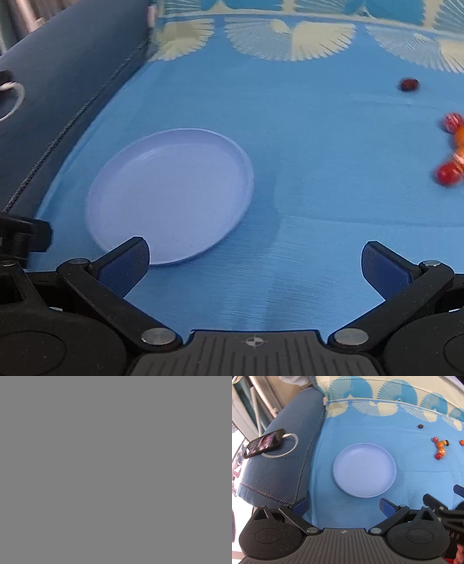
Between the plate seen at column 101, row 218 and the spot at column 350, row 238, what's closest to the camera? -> the spot at column 350, row 238
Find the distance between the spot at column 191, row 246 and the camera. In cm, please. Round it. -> about 33 cm
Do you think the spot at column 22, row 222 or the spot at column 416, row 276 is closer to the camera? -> the spot at column 416, row 276
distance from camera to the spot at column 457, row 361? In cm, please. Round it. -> about 4 cm
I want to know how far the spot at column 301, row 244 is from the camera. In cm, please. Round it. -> about 32 cm
